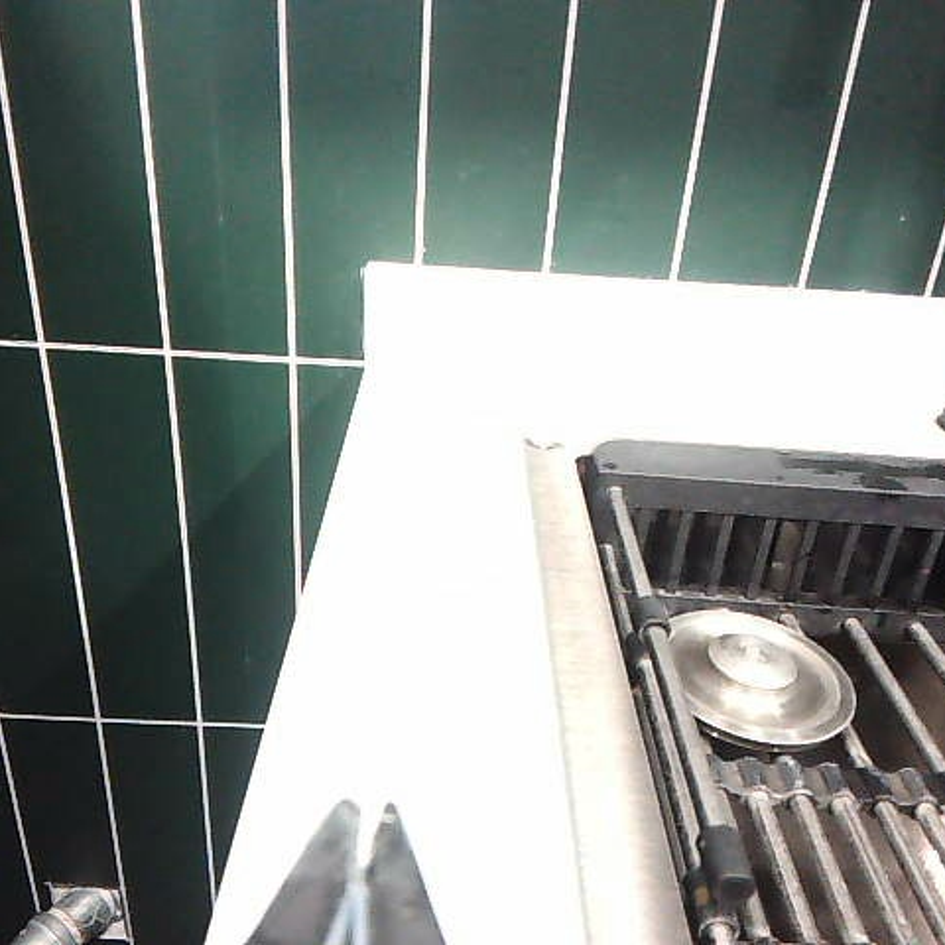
What is the depth gap between the gripper fingertips and the drain rack @ [932, 851], along the approach direction only, in mm? A rough figure will do. Just the number.
156

Is the drain rack @ [932, 851] left or right of the robot hand?
right

Gripper vs the drain rack @ [932, 851] in the camera picture: move up or move down to point straight at it?
down

